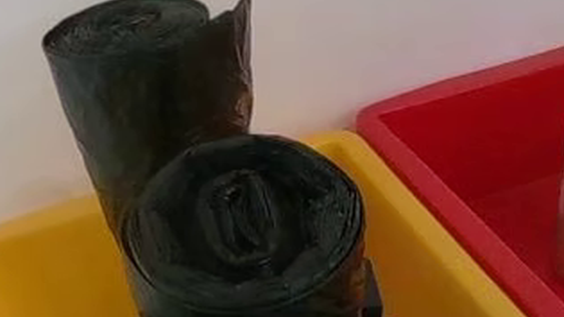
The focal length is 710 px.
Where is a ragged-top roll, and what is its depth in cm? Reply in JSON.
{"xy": [153, 74], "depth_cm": 19.1}
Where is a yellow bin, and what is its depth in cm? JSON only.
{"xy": [36, 280], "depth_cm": 29.5}
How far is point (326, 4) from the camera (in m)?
0.311
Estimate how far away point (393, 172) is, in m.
0.297
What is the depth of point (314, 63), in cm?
32.4
